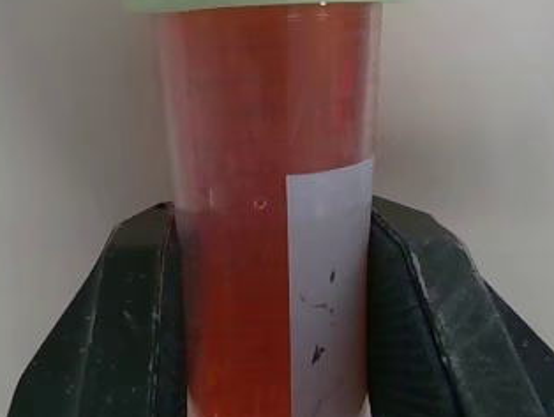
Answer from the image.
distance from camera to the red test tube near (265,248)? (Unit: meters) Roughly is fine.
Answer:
0.08 meters.
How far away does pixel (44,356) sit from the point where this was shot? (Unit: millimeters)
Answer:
65 millimeters.
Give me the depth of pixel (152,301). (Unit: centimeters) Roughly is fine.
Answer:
7 centimeters.
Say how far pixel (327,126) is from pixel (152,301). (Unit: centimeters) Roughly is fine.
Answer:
3 centimeters.
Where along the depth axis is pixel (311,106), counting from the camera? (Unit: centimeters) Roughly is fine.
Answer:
7 centimeters.
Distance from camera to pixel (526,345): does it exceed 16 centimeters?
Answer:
No.
